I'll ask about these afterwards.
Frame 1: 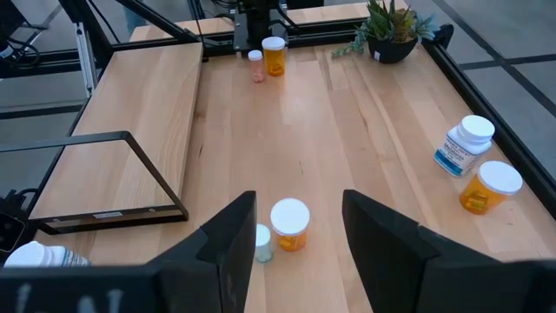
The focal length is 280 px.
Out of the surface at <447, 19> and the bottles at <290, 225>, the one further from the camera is the surface at <447, 19>.
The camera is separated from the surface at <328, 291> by 0.331 m.
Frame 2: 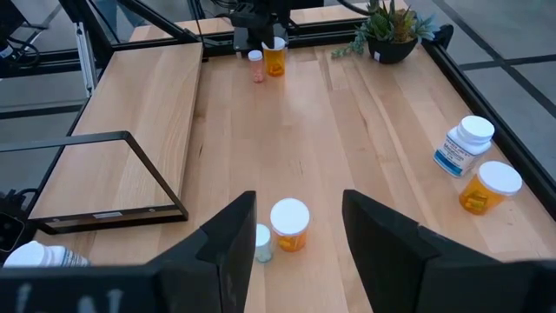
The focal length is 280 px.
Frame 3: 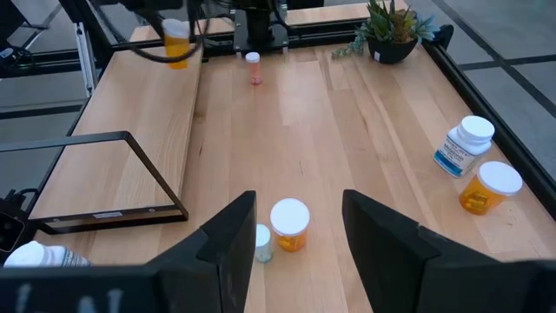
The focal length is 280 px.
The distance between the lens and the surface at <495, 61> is 2.004 m.
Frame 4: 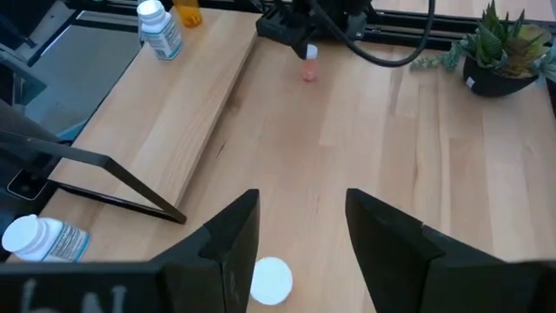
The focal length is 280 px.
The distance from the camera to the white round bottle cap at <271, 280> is 0.283 m.
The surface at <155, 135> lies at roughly 0.416 m from the camera.
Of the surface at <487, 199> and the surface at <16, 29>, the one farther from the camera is the surface at <16, 29>.
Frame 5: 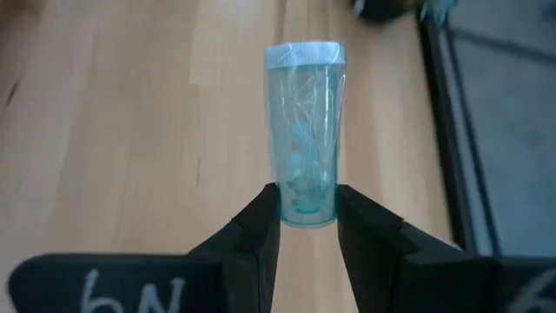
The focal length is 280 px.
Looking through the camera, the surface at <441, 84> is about 0.436 m away.
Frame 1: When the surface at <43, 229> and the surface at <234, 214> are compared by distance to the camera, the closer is the surface at <234, 214>.
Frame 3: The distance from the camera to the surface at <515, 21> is 2.345 m.
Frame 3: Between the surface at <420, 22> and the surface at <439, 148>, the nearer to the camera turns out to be the surface at <439, 148>.
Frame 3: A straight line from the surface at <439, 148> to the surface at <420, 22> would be 0.269 m long.
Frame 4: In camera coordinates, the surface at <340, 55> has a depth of 0.529 m.
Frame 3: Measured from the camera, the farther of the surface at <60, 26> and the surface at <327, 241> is the surface at <60, 26>.
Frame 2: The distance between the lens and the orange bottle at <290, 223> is 0.318 m.
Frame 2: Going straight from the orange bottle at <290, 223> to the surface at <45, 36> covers 3.547 m.
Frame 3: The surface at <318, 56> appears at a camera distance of 0.637 m.
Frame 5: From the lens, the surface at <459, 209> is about 0.359 m away.
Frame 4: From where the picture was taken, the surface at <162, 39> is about 0.461 m away.
